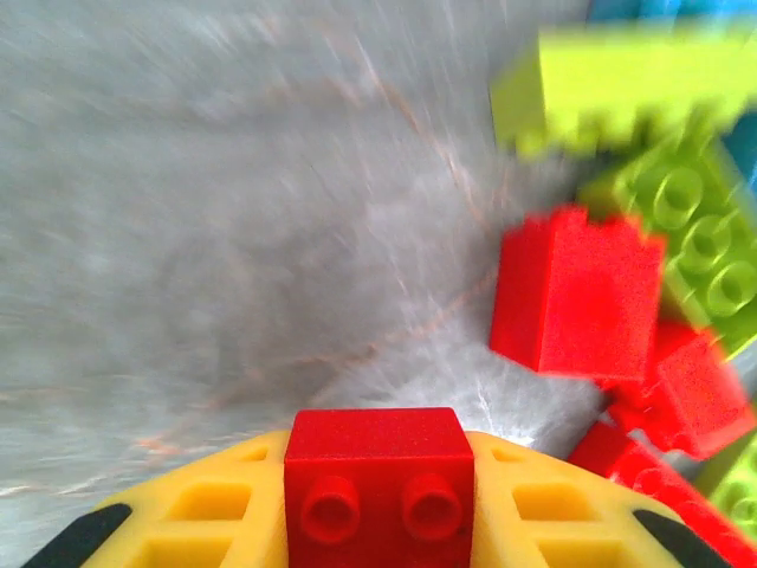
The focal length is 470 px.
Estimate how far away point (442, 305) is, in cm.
14.5
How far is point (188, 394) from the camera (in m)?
0.135
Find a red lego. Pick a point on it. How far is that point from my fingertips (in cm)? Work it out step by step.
Where the fingertips would meet: pixel (378, 457), depth ≈ 9.4 cm
Red lego: pixel (380, 482), depth ≈ 7.5 cm
Ahead = object depth − fingertip depth = 7.5 − 9.4 = -1.9 cm
Right of the fingertips ≈ 0.0 cm
Down from the fingertips ≈ -0.3 cm
Straight-line distance = √(ahead² + right² + down²) = √((-1.9)² + 0.0² + (-0.3)²) = 1.9 cm
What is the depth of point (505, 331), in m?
0.136
